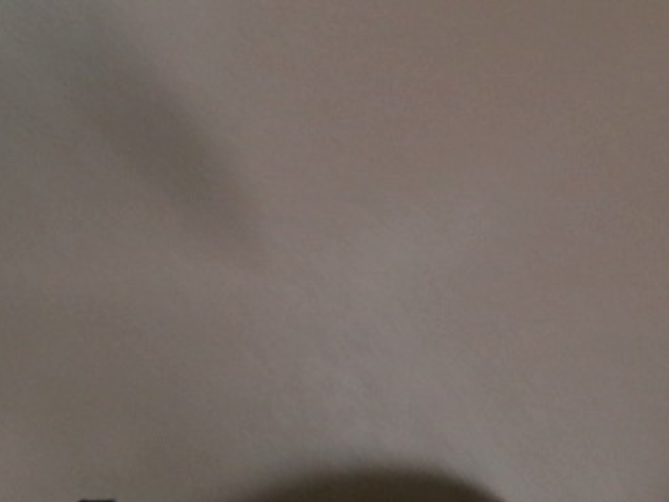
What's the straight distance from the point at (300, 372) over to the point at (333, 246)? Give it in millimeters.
About 45 millimeters.

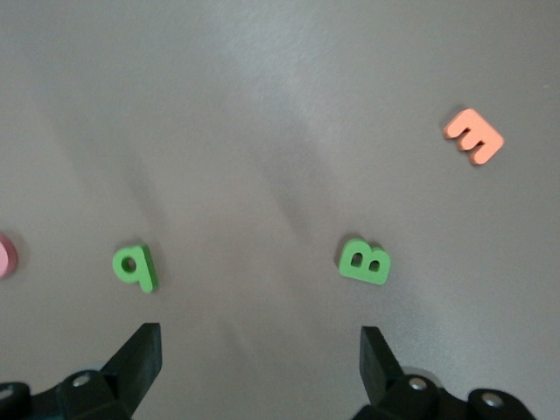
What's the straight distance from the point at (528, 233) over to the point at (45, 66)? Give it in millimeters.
About 333 millimeters.

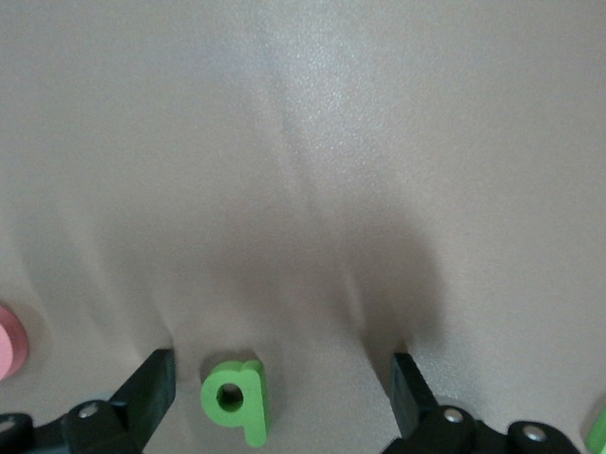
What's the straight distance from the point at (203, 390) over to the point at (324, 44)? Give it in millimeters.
About 137 millimeters.

